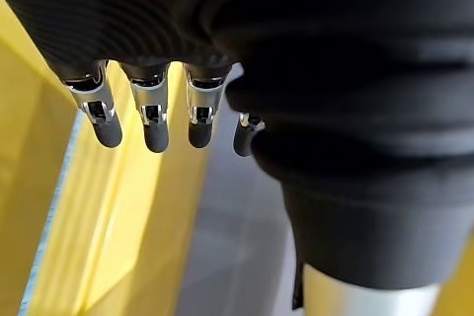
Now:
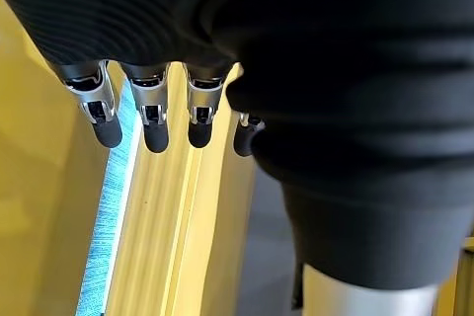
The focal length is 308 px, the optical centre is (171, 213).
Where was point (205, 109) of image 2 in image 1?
on the gripper
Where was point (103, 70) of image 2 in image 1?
on the gripper
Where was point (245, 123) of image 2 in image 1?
on the gripper
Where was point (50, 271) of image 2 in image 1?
[2, 239]
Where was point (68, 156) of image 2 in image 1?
[28, 131]
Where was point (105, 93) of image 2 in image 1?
on the gripper
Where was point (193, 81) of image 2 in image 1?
on the gripper
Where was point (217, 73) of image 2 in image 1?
on the gripper
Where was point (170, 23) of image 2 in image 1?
on the gripper
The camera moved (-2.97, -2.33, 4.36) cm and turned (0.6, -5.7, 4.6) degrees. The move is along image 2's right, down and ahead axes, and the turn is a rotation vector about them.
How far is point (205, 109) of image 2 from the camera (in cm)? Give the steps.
In image 1: it moves with the camera, so can't triangulate
Estimated depth ~ 15.5 cm
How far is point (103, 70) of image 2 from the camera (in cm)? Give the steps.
In image 1: it moves with the camera, so can't triangulate
Estimated depth ~ 11.8 cm
